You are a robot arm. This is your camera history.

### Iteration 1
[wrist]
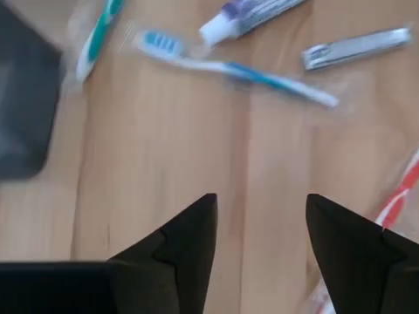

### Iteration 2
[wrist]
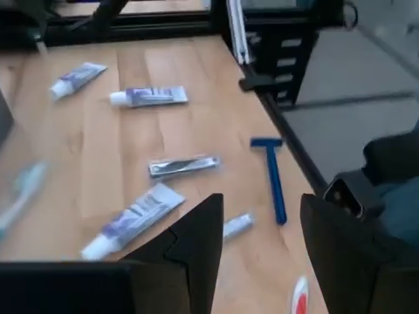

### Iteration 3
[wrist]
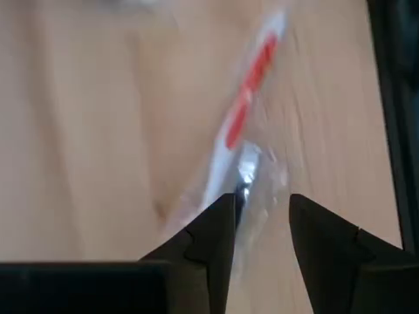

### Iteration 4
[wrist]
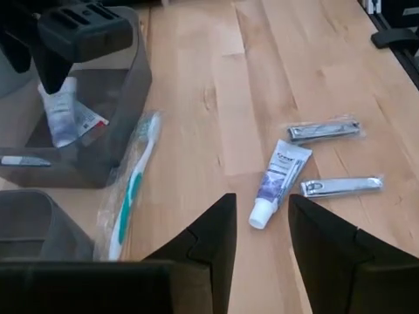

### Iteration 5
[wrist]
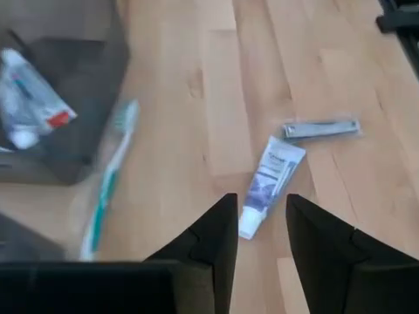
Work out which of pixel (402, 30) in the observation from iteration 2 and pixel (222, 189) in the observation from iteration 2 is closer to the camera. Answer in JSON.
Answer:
{"value": "pixel (222, 189) in the observation from iteration 2"}
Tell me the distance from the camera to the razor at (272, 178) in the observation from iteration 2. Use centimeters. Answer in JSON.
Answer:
{"value_cm": 30.6}
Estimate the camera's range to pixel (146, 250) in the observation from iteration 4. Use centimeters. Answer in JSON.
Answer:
{"value_cm": 25.2}
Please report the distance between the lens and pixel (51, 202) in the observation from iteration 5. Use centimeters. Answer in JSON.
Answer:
{"value_cm": 25.9}
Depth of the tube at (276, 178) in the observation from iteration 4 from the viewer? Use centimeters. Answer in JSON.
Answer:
{"value_cm": 25.7}
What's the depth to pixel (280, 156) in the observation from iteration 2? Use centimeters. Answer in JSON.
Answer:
{"value_cm": 34.1}
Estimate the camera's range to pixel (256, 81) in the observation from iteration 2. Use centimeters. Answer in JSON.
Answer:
{"value_cm": 43.4}
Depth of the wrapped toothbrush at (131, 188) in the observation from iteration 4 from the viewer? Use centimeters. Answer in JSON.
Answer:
{"value_cm": 28.2}
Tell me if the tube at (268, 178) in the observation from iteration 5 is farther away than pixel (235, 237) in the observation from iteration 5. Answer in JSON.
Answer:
{"value": true}
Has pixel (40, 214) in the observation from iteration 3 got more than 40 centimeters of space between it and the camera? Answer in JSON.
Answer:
{"value": false}
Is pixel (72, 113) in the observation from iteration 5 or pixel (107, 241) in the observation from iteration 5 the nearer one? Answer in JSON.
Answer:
{"value": "pixel (107, 241) in the observation from iteration 5"}
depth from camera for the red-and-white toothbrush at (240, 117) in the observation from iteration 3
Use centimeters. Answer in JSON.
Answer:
{"value_cm": 16.3}
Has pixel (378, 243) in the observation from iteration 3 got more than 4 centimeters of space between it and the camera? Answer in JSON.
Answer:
{"value": true}
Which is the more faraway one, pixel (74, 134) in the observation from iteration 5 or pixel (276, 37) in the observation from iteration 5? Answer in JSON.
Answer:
{"value": "pixel (276, 37) in the observation from iteration 5"}
